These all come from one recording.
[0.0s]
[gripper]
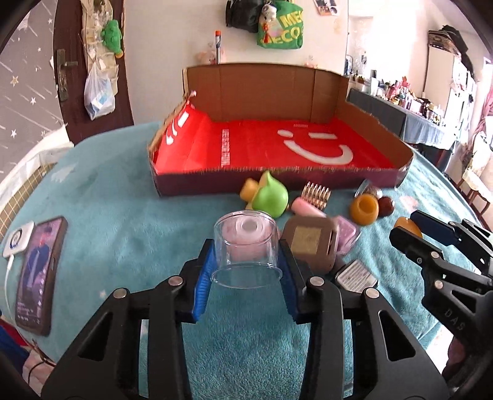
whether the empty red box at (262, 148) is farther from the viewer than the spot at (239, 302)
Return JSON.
{"answer": true}
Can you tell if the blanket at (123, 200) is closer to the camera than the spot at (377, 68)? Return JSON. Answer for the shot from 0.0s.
{"answer": true}
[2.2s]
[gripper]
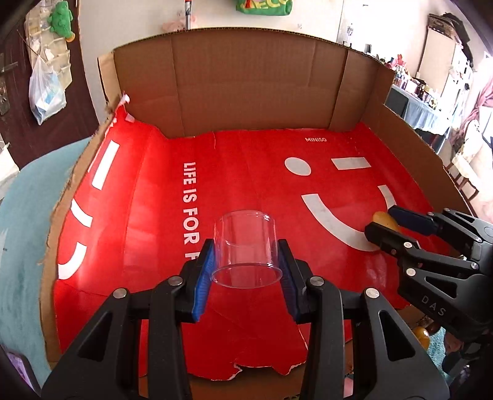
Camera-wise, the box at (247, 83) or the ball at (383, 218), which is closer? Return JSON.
{"answer": "ball"}
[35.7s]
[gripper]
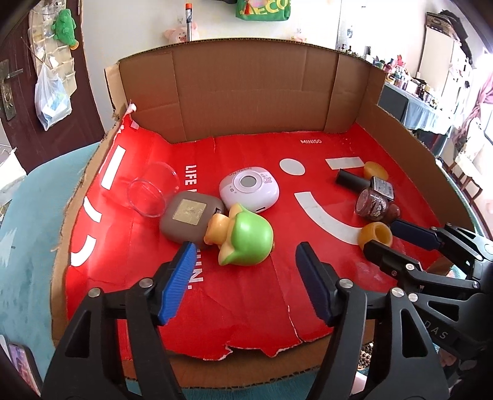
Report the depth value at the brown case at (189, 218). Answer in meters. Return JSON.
{"answer_m": 0.146}
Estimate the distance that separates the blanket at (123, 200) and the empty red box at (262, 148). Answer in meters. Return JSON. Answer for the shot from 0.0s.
{"answer_m": 0.226}
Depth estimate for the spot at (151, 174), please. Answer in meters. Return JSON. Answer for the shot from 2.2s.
{"answer_m": 0.172}
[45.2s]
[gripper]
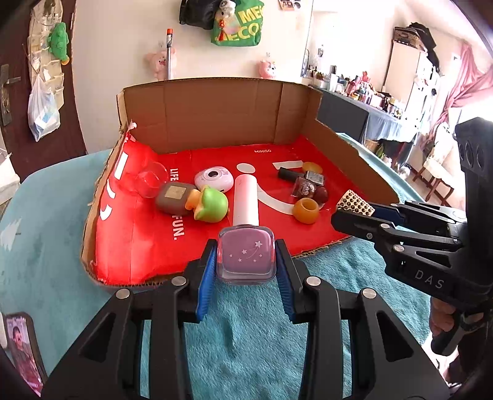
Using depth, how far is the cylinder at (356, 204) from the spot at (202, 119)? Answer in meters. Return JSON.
{"answer_m": 0.281}
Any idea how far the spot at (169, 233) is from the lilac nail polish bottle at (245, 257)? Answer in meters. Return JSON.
{"answer_m": 0.134}
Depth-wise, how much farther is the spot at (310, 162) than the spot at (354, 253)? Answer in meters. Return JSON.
{"answer_m": 0.118}
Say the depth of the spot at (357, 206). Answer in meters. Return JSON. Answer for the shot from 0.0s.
{"answer_m": 0.188}
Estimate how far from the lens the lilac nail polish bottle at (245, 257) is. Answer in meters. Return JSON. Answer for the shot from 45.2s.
{"answer_m": 0.104}
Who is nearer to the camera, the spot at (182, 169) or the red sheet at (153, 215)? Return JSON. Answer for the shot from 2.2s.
{"answer": "red sheet at (153, 215)"}
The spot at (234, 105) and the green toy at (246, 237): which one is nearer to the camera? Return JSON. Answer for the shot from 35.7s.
{"answer": "green toy at (246, 237)"}
